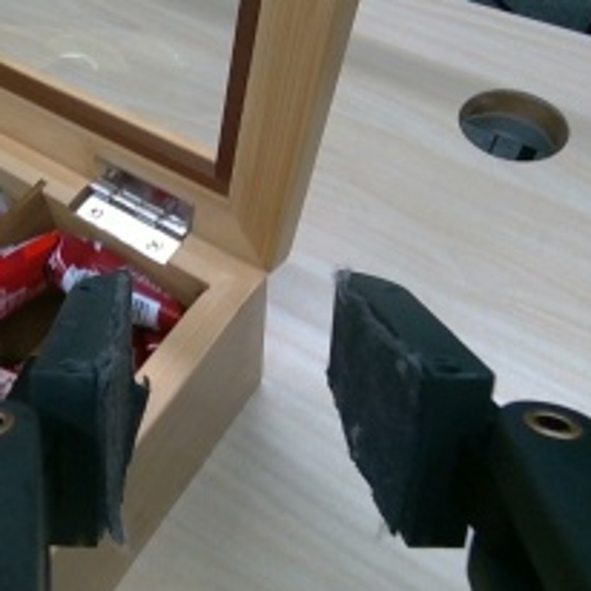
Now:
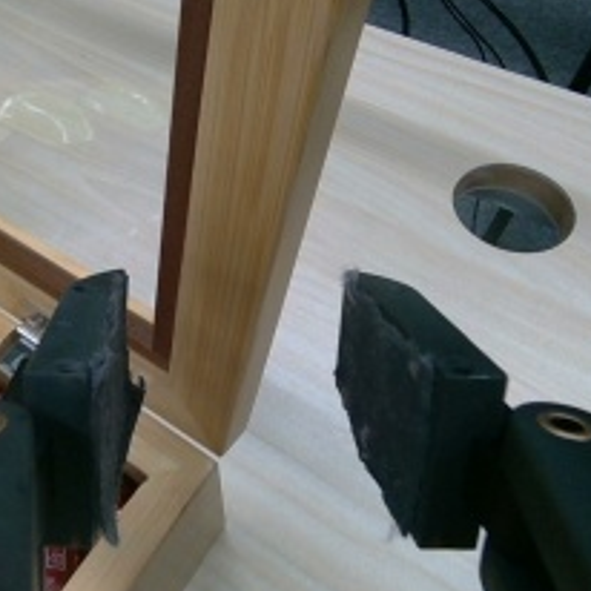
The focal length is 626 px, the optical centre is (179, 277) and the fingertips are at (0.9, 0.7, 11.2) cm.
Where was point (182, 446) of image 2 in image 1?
[236, 266]
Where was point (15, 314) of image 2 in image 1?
[88, 176]
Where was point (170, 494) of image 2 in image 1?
[228, 298]
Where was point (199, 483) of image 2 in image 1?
[252, 291]
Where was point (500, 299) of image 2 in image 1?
[501, 199]
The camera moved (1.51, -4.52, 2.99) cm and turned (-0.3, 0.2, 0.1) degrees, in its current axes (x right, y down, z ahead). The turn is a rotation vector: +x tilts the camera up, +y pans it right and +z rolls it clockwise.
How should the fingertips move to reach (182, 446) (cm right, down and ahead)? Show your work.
Match in image 1: (236, 266)
Lens distortion: small
Without the rotation = (236, 266) rotated by (0.3, -0.2, -0.1) degrees = (234, 263)
Disparity in y = 263 - 446 = -183 px
Pixels from centre = 263 - 277 = -14 px
Depth = (focal length * move down - pixels from centre * move ahead) / disparity = (626 * (-4.52) - (-14) * 2.99) / (-183) = (-2829.52 - (-41.86)) / (-183) = -2787.66 / (-183) = 15.2 cm
Right of the camera = (x - centre x) * depth / focal length = (182 - 179) * 15.2 / 626 = 0.1 cm
Down from the camera = (y - centre y) * depth / focal length = (446 - 277) * 15.2 / 626 = 4.1 cm
Offset = (right, down, depth) - fingertips = (0.1, 4.1, 15.2) - (0.9, 0.7, 11.2) = (-0.8, 3.4, 4.0) cm
Between the fingers? no
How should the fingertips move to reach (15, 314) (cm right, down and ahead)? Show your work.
Match in image 1: (88, 176)
Lens distortion: small
Without the rotation = (88, 176) rotated by (0.3, -0.2, -0.1) degrees = (86, 173)
Disparity in y = 173 - 314 = -141 px
Pixels from centre = 173 - 277 = -104 px
Depth = (focal length * move down - pixels from centre * move ahead) / disparity = (626 * (-4.52) - (-104) * 2.99) / (-141) = (-2829.52 - (-310.96)) / (-141) = -2518.56 / (-141) = 17.9 cm
Right of the camera = (x - centre x) * depth / focal length = (15 - 179) * 17.9 / 626 = -4.7 cm
Down from the camera = (y - centre y) * depth / focal length = (314 - 277) * 17.9 / 626 = 1.1 cm
Offset = (right, down, depth) - fingertips = (-4.7, 1.1, 17.9) - (0.9, 0.7, 11.2) = (-5.6, 0.4, 6.7) cm
Between the fingers? no
